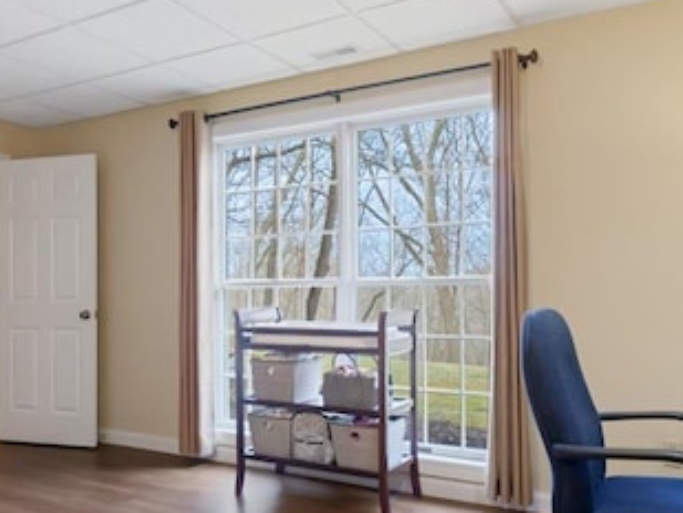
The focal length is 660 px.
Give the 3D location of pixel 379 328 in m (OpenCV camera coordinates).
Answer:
(0.18, 0.37, 3.32)

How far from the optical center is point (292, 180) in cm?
436

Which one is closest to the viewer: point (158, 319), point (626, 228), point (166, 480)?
point (626, 228)

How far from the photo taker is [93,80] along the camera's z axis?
13.8ft

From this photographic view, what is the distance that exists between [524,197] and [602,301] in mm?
643

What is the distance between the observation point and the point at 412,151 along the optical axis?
3971 mm

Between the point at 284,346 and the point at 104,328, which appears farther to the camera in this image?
the point at 104,328

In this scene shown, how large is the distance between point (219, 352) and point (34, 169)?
202 centimetres

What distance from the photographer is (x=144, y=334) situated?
15.4 ft

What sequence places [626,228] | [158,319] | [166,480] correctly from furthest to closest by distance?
1. [158,319]
2. [166,480]
3. [626,228]

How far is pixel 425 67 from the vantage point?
3.80 meters

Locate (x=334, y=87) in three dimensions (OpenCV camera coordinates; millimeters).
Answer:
(-51, -1018, 4093)

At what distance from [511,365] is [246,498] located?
5.25 feet

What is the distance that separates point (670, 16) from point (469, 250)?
1.45 metres

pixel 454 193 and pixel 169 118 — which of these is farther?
pixel 169 118

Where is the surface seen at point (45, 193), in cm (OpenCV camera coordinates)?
(-223, -47, 487)

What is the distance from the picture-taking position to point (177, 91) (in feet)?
14.7

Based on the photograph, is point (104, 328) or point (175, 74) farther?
point (104, 328)

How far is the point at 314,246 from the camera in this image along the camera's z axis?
4226 mm

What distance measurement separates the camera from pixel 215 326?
4.49 meters

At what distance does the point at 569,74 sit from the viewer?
134 inches

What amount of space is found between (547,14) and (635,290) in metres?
1.40

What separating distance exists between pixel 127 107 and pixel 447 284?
8.80ft
